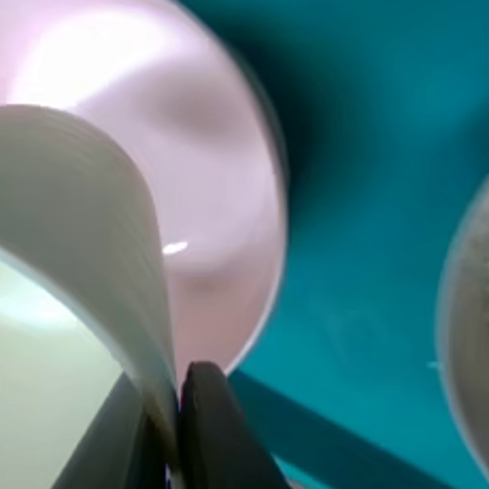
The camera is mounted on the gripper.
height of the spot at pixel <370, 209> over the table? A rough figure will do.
0cm
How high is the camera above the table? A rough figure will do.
19cm
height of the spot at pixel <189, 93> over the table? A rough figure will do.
2cm
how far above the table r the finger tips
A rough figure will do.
11cm
